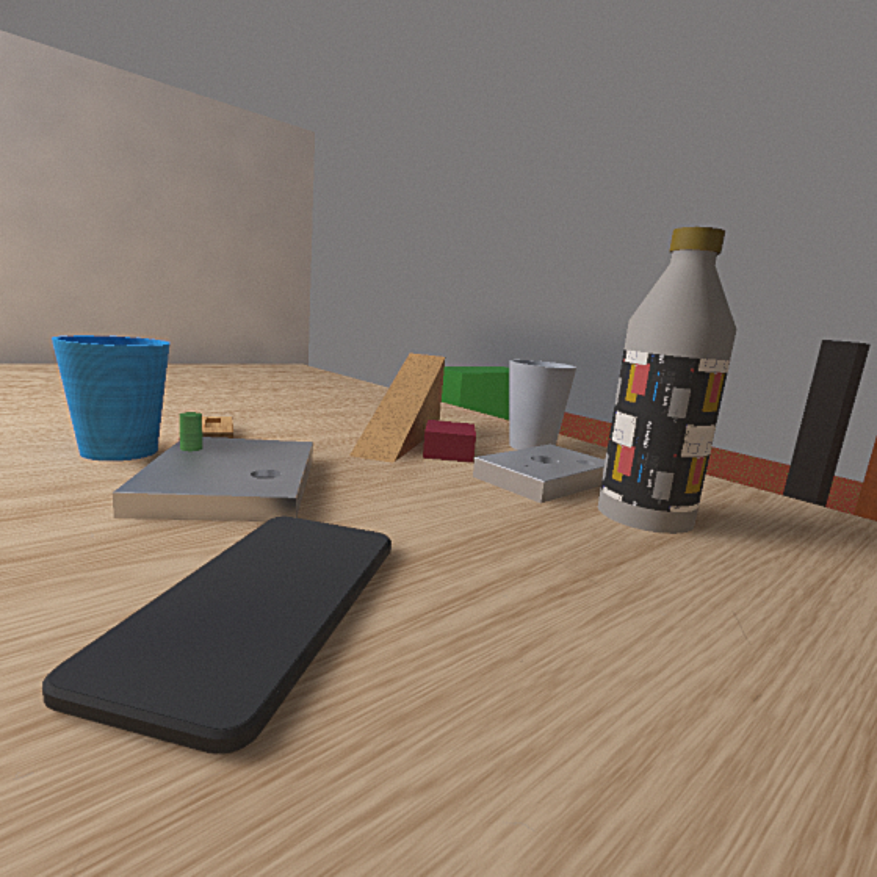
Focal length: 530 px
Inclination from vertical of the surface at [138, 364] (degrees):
8°
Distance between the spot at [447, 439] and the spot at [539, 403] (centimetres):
10.4 cm
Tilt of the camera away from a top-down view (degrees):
76°
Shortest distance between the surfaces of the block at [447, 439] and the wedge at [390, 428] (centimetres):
0.6 cm
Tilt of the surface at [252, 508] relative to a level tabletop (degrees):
90°
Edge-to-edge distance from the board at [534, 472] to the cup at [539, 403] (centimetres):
2.5 cm
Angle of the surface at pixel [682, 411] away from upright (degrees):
0°
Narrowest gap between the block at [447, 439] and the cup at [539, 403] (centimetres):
4.3 cm
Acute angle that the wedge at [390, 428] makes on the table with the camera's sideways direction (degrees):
75°
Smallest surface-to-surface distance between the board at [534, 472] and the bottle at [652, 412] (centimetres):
2.1 cm
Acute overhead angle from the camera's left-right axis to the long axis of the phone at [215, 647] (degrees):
78°
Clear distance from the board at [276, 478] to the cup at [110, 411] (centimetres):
2.0 cm
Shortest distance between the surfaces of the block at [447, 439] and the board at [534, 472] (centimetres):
2.8 cm
